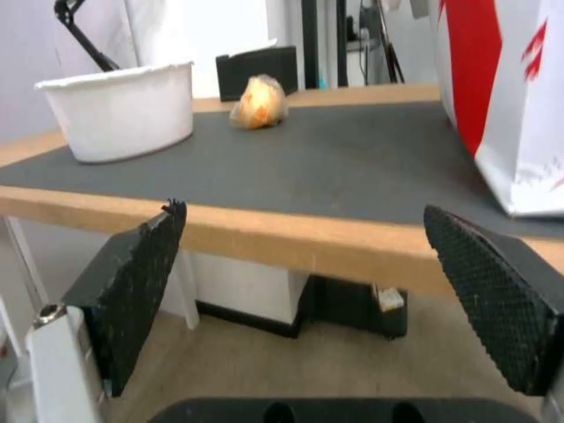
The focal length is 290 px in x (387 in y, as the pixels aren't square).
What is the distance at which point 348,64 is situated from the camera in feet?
5.639

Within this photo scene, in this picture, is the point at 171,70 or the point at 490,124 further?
the point at 171,70

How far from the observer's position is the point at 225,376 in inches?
45.68

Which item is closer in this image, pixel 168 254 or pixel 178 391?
pixel 168 254

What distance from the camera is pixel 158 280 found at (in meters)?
0.102

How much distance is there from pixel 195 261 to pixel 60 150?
32.49 inches

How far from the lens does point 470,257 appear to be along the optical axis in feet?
0.317

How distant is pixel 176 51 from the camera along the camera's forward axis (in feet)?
3.224

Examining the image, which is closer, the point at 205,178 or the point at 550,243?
the point at 550,243

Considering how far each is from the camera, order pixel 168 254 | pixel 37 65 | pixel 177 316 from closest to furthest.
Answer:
pixel 168 254, pixel 37 65, pixel 177 316

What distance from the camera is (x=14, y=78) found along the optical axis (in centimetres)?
94.1

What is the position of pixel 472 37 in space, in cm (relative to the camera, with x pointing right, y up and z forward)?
(14.1, 9.8, 21.5)

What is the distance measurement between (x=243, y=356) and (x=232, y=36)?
92.9 centimetres

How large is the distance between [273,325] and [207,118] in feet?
2.746

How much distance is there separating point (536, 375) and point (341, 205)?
18.2cm

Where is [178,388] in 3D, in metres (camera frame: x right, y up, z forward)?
(-0.423, -0.531, 1.145)

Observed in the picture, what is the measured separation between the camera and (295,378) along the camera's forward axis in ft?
3.660

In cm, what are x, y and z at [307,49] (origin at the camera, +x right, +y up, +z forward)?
(7.9, 40.8, 96.5)

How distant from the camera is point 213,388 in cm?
112.4

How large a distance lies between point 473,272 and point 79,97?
0.468 meters

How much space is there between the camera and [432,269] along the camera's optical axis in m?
0.184

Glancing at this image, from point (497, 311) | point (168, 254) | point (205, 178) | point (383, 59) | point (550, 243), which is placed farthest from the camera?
point (383, 59)

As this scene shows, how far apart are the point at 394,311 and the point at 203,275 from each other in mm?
872
